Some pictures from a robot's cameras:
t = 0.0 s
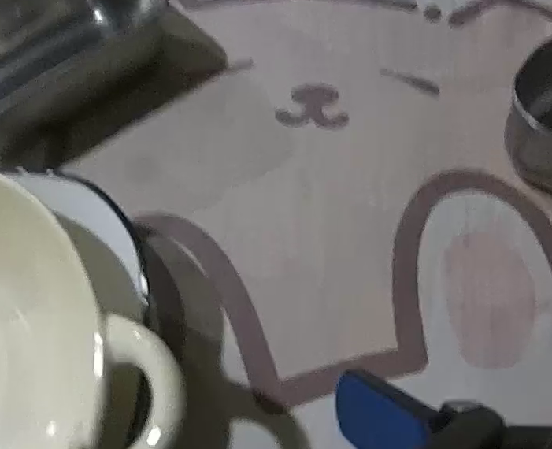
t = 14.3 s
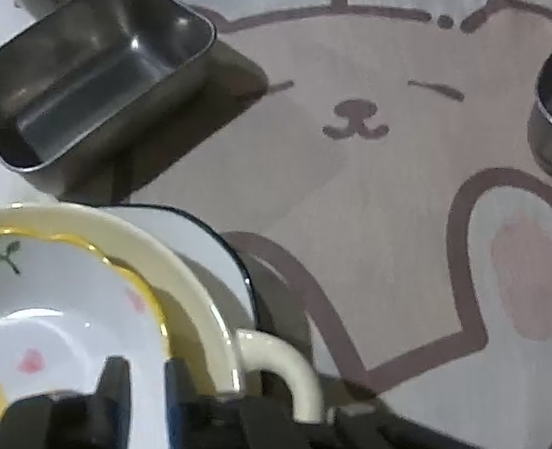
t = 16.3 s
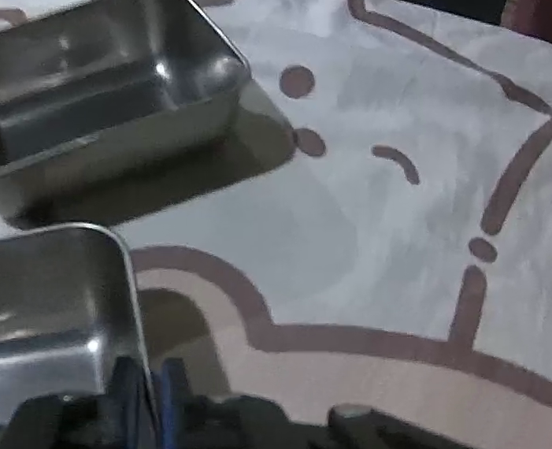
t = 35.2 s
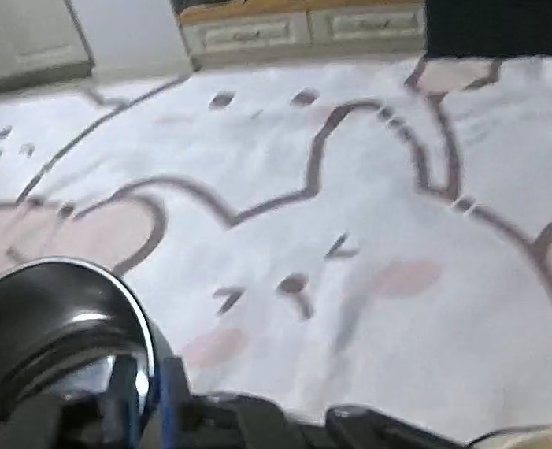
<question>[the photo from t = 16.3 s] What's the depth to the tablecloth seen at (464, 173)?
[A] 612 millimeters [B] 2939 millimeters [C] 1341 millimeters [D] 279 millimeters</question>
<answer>[D]</answer>
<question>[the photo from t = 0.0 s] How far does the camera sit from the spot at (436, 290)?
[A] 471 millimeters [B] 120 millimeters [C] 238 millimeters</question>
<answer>[C]</answer>
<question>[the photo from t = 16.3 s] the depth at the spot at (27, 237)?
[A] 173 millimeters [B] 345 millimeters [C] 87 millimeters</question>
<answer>[A]</answer>
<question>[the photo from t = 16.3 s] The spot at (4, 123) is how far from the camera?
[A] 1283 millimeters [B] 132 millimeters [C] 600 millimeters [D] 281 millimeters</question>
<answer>[D]</answer>
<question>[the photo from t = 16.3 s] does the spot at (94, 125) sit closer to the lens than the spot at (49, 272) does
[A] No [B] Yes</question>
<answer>[A]</answer>
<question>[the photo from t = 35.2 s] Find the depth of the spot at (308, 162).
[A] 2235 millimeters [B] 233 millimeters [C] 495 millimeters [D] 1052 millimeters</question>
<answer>[C]</answer>
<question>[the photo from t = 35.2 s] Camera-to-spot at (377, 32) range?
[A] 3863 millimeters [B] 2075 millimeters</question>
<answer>[B]</answer>
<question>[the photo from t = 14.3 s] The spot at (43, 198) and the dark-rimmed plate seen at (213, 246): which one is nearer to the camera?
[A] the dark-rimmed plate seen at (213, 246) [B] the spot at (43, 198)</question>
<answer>[A]</answer>
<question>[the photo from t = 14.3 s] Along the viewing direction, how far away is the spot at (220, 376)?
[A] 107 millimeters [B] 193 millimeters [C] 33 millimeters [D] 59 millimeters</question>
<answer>[B]</answer>
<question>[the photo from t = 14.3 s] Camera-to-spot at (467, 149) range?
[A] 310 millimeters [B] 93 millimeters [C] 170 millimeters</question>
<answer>[A]</answer>
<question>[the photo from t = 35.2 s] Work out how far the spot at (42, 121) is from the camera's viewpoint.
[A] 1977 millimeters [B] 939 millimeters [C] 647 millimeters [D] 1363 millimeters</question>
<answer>[C]</answer>
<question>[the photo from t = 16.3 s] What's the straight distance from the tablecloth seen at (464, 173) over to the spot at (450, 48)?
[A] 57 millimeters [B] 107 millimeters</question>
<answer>[B]</answer>
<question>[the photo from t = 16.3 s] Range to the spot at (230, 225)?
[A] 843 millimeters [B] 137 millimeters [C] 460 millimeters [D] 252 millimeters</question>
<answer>[D]</answer>
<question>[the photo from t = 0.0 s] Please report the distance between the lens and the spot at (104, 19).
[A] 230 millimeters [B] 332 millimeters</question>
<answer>[B]</answer>
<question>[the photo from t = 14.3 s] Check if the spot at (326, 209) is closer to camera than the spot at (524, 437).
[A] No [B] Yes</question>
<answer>[A]</answer>
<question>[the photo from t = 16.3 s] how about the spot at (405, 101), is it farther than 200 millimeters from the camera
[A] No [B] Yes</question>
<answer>[B]</answer>
